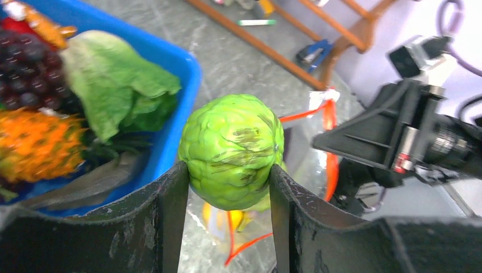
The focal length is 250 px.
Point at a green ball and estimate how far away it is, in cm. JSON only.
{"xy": [230, 148], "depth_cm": 12.5}
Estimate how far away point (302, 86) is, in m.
0.671
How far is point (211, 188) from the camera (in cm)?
13.1
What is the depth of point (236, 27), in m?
0.603
